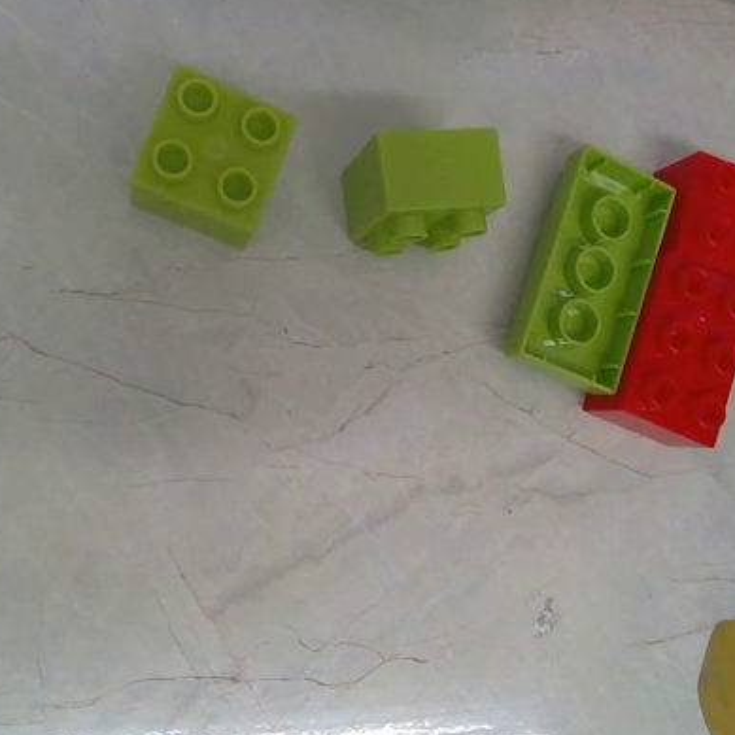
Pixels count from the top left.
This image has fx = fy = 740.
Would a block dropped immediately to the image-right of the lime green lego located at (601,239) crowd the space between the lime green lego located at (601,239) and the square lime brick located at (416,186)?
no
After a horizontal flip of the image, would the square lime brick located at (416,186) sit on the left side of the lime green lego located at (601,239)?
no
